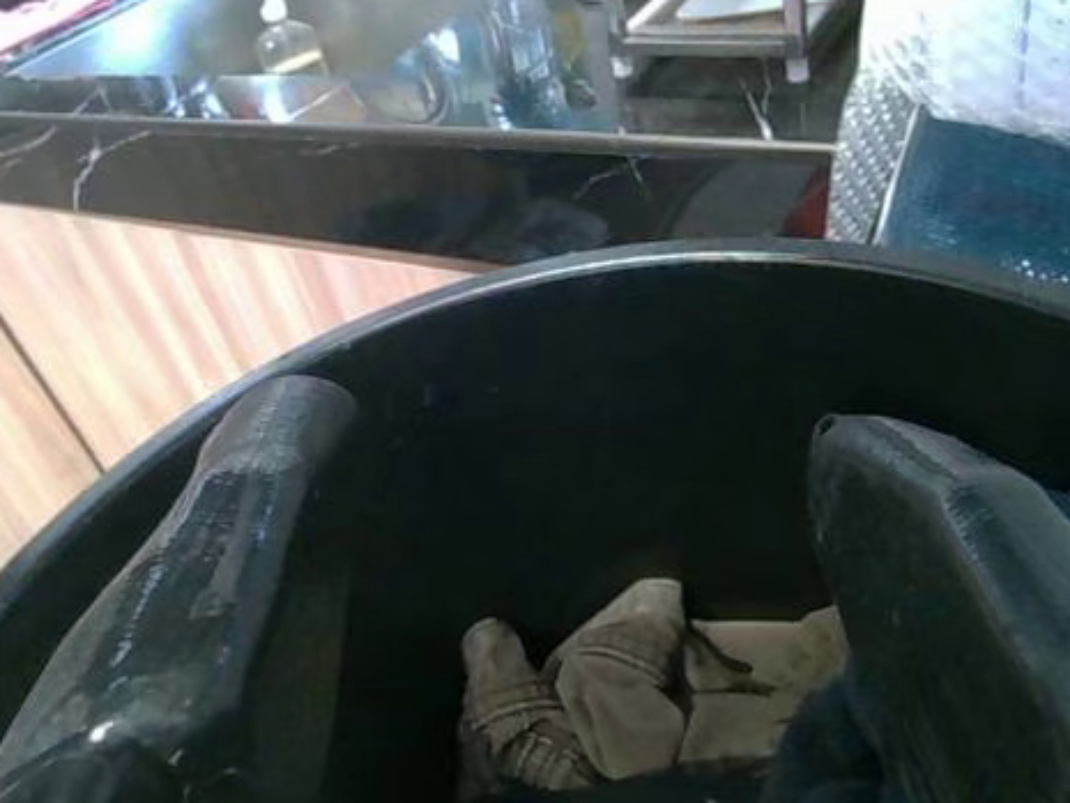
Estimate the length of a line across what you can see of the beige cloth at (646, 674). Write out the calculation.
Physical size ≈ 6.0 cm
Endpoints: (634, 584), (660, 769)
Size in the image = √((660 − 634)² + (769 − 584)²) = 187 px
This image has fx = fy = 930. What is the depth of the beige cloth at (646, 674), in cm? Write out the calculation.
Depth = focal length × physical size ÷ size in the image = 930 × 6.0 ÷ 187 = 29.8 cm
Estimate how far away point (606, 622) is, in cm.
31.7
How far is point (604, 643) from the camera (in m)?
0.302
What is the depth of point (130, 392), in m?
1.072
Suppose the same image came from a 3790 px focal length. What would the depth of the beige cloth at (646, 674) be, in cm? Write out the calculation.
Depth = focal length × physical size ÷ size in the image = 3790 × 6.0 ÷ 187 = 121.6 cm
